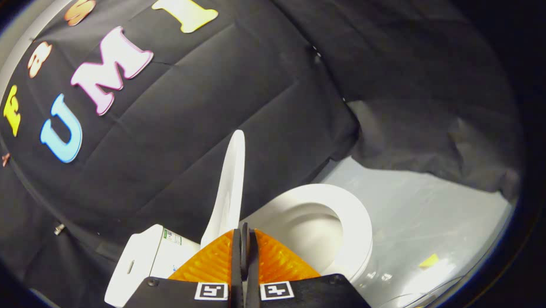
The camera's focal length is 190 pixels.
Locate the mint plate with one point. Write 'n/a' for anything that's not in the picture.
n/a
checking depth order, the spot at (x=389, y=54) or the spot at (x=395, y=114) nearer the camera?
The spot at (x=389, y=54)
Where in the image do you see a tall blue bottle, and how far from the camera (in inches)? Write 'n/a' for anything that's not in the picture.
n/a
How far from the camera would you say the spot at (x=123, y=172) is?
~24 in
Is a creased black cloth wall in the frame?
Yep
